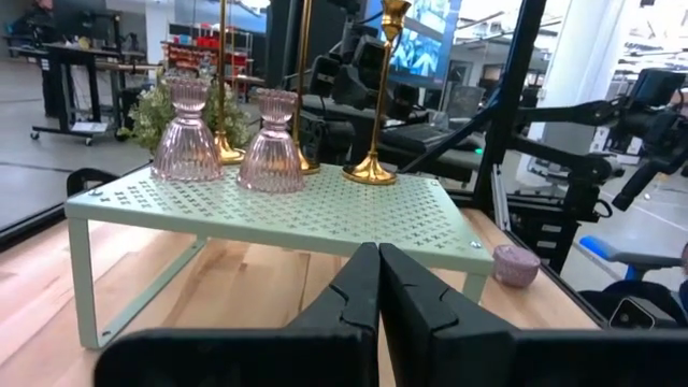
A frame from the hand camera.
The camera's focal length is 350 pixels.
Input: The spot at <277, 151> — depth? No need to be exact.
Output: Estimated at 0.32 meters.
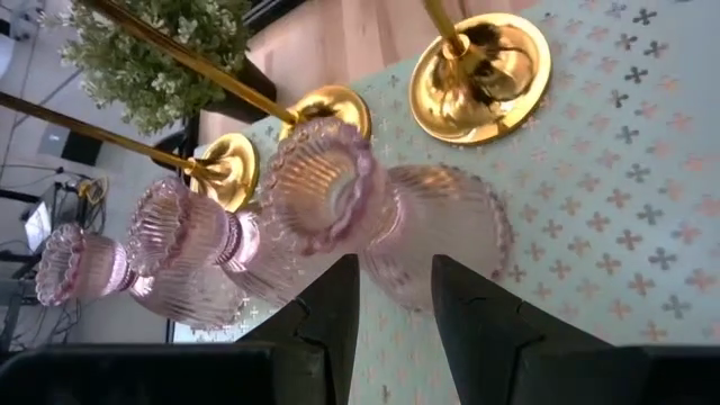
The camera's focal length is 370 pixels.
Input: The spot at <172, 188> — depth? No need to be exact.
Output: Estimated at 0.14 meters.
